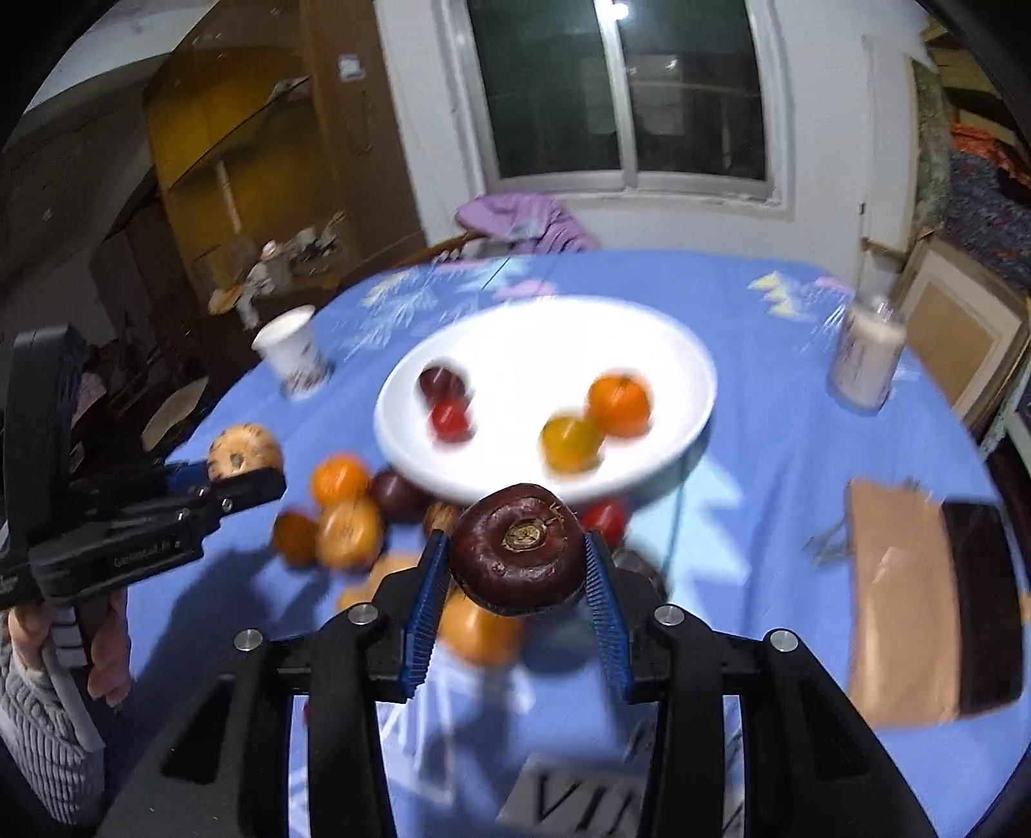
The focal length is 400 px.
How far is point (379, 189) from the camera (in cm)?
112.4
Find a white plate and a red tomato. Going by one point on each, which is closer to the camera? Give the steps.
White plate: at (531, 359), depth ~ 36.2 cm
Red tomato: at (610, 516), depth ~ 20.4 cm
Compare the depths: 20.4 < 36.2
Closer to the camera: red tomato
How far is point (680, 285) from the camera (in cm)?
45.9
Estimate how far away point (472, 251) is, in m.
1.413
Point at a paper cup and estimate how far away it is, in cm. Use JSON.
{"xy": [288, 344], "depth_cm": 35.4}
